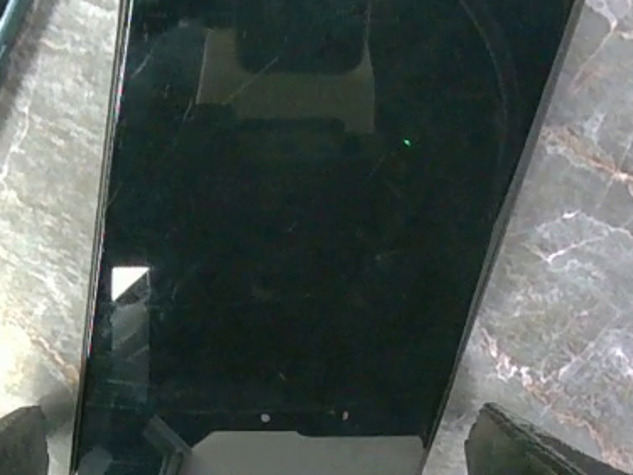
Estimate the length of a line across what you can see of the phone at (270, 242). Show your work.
True span: about 7.3 cm
Opposite edges: (100, 223), (490, 267)
Apparent span = sqrt((490 - 100)^2 + (267 - 223)^2) = 392 px
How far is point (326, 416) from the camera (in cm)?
14.9
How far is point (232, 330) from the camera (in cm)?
14.2
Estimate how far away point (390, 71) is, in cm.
12.4
